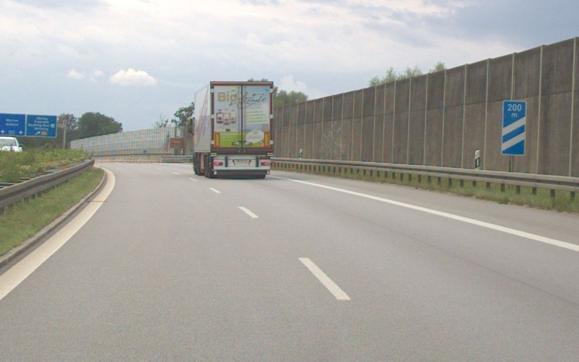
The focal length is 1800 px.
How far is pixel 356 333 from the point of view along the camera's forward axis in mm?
14135

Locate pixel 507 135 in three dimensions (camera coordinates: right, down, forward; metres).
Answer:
(7.05, -1.47, 58.70)

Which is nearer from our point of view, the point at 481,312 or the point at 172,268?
the point at 481,312

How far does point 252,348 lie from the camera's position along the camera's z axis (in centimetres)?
1314

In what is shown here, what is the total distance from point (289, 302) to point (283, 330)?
2307mm

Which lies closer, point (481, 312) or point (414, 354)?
point (414, 354)

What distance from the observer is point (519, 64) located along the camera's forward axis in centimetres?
5711

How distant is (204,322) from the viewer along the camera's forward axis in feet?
49.0

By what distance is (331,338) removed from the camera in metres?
13.8

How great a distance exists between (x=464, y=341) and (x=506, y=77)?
4606cm

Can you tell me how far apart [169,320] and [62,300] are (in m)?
2.12

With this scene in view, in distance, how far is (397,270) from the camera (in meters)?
20.8

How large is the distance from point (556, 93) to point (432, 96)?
22.5 m

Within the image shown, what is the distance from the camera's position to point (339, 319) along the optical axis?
50.1 feet

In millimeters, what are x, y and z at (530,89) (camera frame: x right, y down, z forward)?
(7330, -2768, 55052)

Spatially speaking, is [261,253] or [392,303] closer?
[392,303]

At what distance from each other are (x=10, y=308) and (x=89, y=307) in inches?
27.9

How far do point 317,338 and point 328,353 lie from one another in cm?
108

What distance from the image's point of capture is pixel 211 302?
55.2 ft

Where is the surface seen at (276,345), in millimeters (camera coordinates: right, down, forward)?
(-97, 1209, 13383)

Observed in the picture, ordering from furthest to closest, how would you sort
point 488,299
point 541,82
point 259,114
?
point 259,114
point 541,82
point 488,299

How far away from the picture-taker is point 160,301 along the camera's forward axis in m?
16.7

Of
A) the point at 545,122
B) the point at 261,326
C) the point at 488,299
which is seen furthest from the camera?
the point at 545,122
